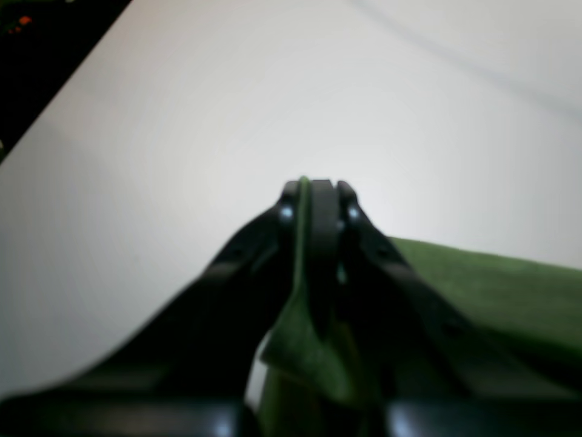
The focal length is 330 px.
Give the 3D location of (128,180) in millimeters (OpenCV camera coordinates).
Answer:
(-127, -30, 266)

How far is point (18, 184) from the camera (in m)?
0.280

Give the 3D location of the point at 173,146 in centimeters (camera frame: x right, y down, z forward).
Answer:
(-9.6, -5.9, 27.8)

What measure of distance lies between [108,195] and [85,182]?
0.027m

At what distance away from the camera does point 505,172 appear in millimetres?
222

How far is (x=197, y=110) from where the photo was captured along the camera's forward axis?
0.297 m

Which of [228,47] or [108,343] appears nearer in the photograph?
[108,343]

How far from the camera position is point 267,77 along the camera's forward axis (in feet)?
1.010

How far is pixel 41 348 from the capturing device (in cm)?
20.8

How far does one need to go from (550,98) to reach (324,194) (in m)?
0.258

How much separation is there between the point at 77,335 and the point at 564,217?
315 millimetres

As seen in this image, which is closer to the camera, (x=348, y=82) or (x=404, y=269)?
(x=404, y=269)

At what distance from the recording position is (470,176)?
0.224 meters

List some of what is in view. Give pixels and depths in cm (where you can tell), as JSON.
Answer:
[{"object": "white table", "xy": [220, 122], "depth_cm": 28.6}, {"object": "t-shirt", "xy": [552, 297]}]

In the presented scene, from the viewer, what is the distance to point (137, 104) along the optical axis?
31.1 cm

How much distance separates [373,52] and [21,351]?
1.158ft

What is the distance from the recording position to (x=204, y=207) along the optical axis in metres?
0.243
